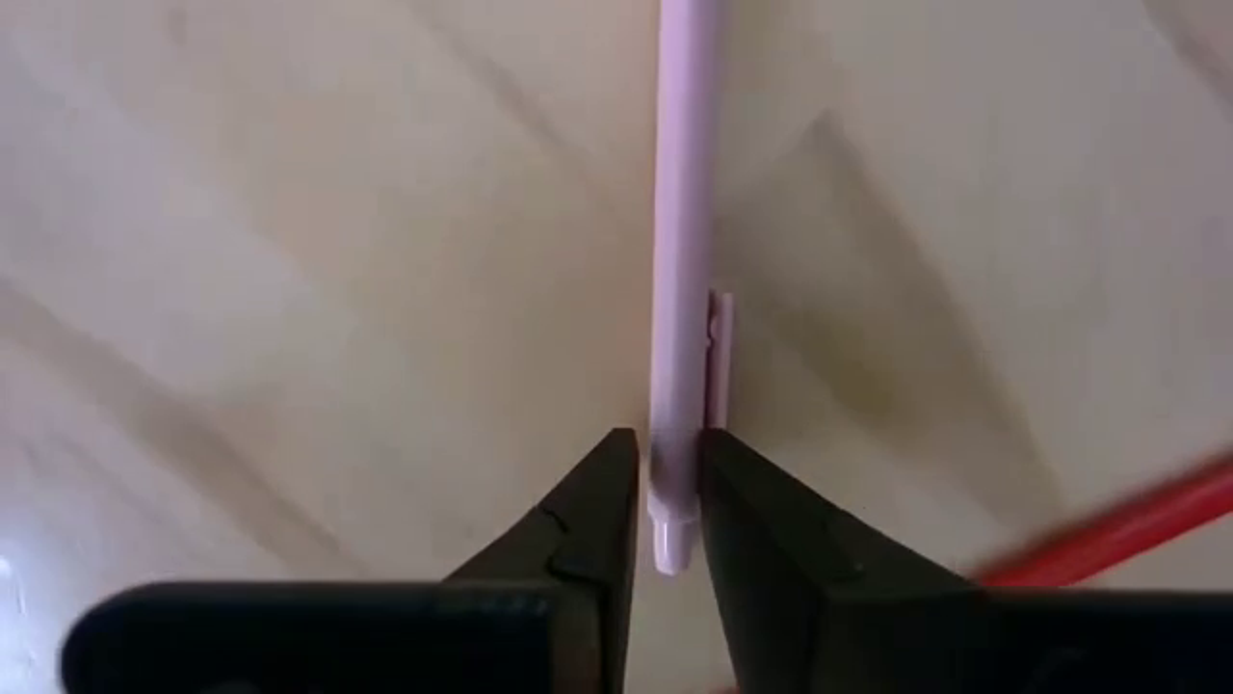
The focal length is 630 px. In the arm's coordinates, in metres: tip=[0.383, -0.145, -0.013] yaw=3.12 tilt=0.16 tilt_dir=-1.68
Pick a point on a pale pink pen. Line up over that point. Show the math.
Pale pink pen: at (690, 315)
Where the gripper would land: (678, 461)
Gap right in the picture ≈ 0.001 m
Gap up in the picture ≈ 0.026 m
Picture right, in the arm's axes = (cos(yaw), sin(yaw)) = (cos(3.12), sin(3.12)) = (-1.000, 0.022)
Picture up, in the arm's axes = (-sin(yaw), cos(yaw)) = (-0.022, -1.000)
Move = gap right × picture right + gap up × picture up = 0.001 × (-1.000, 0.022) + 0.026 × (-0.022, -1.000) = (-0.002, -0.026) m
New position = tip + move = (0.383, -0.145) + (-0.002, -0.026) = (0.381, -0.171) m
Length of the move = √((-0.002)² + (-0.026)²) = 0.026 m
Already lined up (within 0.02 m)? 0.026 ≥ 0.02, so no
